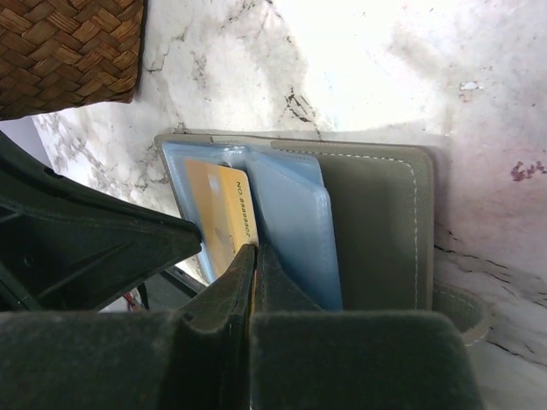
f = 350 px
Depth reading at the surface at (152, 358) in centimetres?
-> 3.1cm.
Depth reading at the surface at (439, 195)?
(1) 2.4cm
(2) 5.9cm
(3) 9.2cm
(4) 3.7cm
-> (3)
Depth reading at the surface at (121, 183)?
(1) 31.5cm
(2) 14.4cm
(3) 69.2cm
-> (1)
Depth reading at the surface at (372, 75)?
(1) 14.1cm
(2) 21.2cm
(3) 31.9cm
(4) 9.3cm
-> (4)
